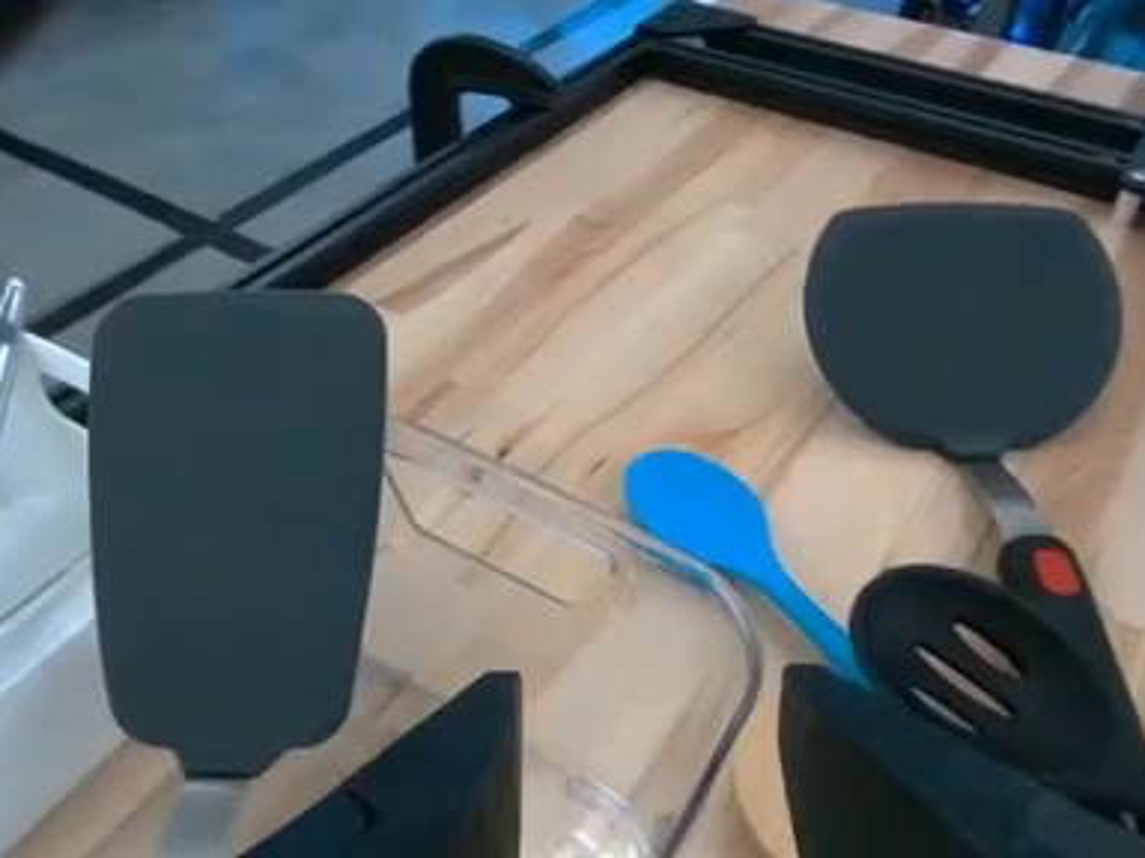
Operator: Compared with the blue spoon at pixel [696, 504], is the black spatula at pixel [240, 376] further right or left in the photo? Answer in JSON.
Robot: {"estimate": "left"}
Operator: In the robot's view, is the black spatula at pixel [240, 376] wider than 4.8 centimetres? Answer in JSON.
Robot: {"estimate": true}
